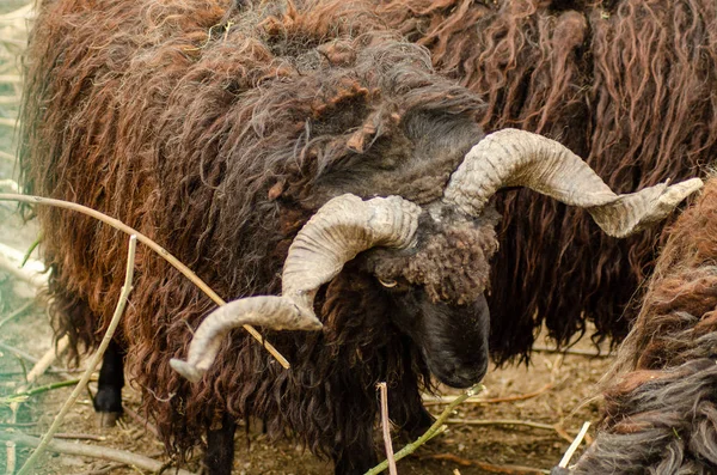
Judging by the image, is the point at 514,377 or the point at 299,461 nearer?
the point at 299,461

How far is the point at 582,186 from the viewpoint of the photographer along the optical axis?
8.68 metres

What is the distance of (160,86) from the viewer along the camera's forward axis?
920 centimetres

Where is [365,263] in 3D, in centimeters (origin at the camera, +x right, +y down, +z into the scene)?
(3, 10, 841)

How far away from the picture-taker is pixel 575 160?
8742 mm

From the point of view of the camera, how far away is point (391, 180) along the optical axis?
8219 mm

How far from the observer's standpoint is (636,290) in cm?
991

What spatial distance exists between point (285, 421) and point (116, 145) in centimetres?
146

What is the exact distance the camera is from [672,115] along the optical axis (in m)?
10.3

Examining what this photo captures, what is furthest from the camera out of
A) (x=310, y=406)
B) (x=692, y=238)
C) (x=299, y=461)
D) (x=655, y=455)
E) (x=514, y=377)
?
(x=514, y=377)

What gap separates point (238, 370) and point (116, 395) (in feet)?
11.9

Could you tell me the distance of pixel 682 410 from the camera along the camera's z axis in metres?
6.06

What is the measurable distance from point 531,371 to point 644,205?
5.96 metres

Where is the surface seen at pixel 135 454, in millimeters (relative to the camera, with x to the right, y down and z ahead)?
(-1146, 1112, 11273)

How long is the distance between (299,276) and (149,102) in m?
1.93

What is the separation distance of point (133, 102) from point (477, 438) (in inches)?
153

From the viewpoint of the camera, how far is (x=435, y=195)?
8.21 meters

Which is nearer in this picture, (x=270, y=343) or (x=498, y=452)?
(x=270, y=343)

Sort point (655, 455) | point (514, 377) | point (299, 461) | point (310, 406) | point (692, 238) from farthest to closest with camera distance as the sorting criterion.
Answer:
point (514, 377) → point (299, 461) → point (310, 406) → point (692, 238) → point (655, 455)

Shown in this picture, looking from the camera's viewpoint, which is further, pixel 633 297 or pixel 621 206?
pixel 633 297

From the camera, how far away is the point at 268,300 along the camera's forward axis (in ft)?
22.7

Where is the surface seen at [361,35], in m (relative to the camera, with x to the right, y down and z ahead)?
(0.01, -0.85, 9.18)

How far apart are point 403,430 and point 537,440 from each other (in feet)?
4.34
